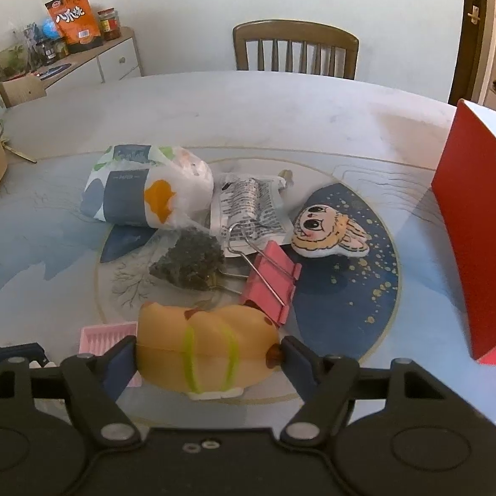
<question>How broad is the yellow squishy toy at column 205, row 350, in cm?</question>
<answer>3.5 cm.</answer>
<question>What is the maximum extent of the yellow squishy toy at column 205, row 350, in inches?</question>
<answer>2.1 in.</answer>
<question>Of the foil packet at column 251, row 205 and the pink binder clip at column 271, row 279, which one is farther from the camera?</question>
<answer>The foil packet.</answer>
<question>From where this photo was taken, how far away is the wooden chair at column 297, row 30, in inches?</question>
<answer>33.1 in.</answer>
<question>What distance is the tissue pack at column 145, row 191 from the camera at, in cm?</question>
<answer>24.6 cm.</answer>
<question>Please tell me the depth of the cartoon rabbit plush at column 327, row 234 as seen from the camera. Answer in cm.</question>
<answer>20.9 cm.</answer>
